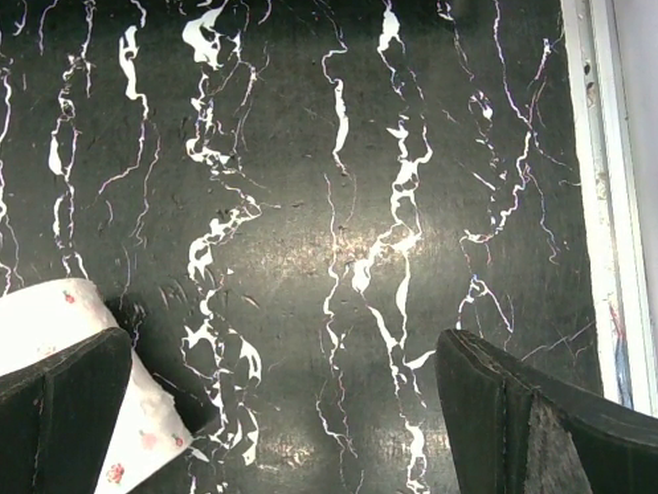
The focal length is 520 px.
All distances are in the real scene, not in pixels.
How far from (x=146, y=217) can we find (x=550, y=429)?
1.020 ft

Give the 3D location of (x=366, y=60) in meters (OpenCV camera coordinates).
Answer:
(0.024, -0.122, 0.349)

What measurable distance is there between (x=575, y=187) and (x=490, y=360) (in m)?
0.255

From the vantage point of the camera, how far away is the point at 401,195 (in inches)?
13.26

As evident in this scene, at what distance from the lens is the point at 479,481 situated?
0.365ft

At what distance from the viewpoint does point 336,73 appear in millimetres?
349

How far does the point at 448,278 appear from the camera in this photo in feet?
1.077

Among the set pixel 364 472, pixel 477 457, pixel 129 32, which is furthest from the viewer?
pixel 129 32

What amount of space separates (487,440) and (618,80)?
33.7 cm

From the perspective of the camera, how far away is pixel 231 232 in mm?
341

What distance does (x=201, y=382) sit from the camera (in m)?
0.330

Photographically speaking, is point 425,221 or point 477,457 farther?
point 425,221

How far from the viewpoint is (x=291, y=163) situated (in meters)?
0.344

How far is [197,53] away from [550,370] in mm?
307

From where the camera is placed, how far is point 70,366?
0.106 metres

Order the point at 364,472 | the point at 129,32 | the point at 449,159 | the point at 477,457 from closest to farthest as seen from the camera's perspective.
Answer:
the point at 477,457 → the point at 364,472 → the point at 449,159 → the point at 129,32

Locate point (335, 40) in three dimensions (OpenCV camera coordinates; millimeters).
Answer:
(4, -136, 352)

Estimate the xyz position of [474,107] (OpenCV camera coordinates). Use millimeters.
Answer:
(93, -88, 341)

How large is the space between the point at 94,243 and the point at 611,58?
14.52 inches

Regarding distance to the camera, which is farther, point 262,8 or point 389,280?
point 262,8

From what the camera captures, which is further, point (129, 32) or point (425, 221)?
point (129, 32)

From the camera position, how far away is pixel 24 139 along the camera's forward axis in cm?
35.8

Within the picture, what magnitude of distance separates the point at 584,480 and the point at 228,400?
28.2 centimetres
